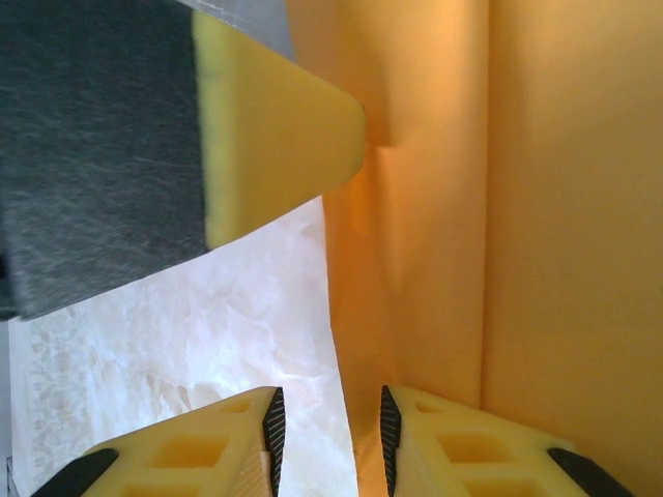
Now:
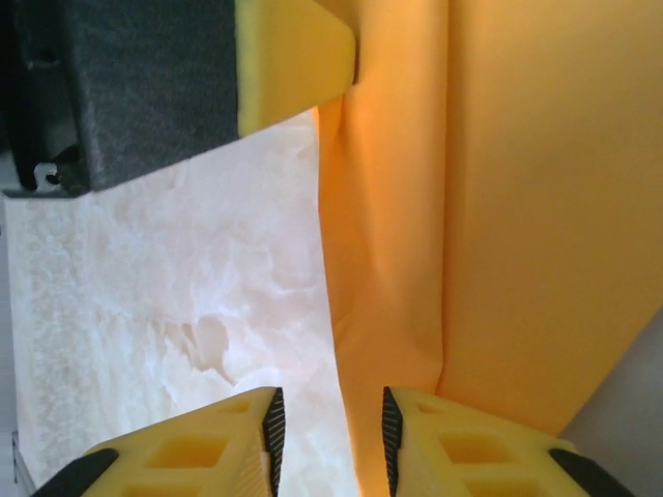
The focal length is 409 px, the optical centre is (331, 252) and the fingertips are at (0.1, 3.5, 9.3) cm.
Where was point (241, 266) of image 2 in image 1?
[240, 339]
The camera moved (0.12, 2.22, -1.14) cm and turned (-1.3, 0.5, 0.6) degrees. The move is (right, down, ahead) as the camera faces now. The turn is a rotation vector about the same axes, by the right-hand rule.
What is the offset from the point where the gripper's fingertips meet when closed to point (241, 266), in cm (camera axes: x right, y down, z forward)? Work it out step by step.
In image 1: (240, 339)
Lens distortion: small
With the camera's turn undone = (240, 339) rotated by (1.3, -0.5, -0.6) degrees = (238, 330)
Disparity in y = 330 - 266 = 64 px
Pixels from centre = 330 - 252 = 78 px
Depth = (focal length * move down - pixels from centre * move ahead) / disparity = (409 * 2.22 - 78 * (-1.14)) / 64 = (907.98 - (-88.92)) / 64 = 996.9 / 64 = 15.6 cm
Right of the camera = (x - centre x) * depth / focal length = (241 - 331) * 15.6 / 409 = -3.4 cm
Down from the camera = (y - centre y) * depth / focal length = (266 - 252) * 15.6 / 409 = 0.5 cm
Offset = (right, down, depth) - fingertips = (-3.4, 0.5, 15.6) - (0.1, 3.5, 9.3) = (-3.5, -3.0, 6.3) cm
If I closed now, would that point be between the fingertips? no
